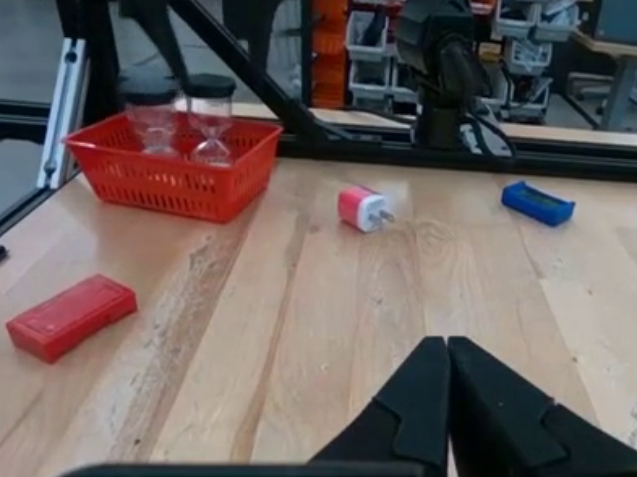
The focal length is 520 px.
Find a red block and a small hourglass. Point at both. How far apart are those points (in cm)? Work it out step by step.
Red block: pixel (57, 323), depth ≈ 29.9 cm
Small hourglass: pixel (208, 88), depth ≈ 43.4 cm
Offset in the image plane ≈ 18.6 cm
Depth offset = 43.4 - 29.9 = 13.5 cm
Total distance = √(offset in the image plane² + depth offset²) = √(18.6² + 13.5²) = 23.0 cm
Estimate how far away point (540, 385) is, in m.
0.314
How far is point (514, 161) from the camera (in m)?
0.584
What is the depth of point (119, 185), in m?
0.443
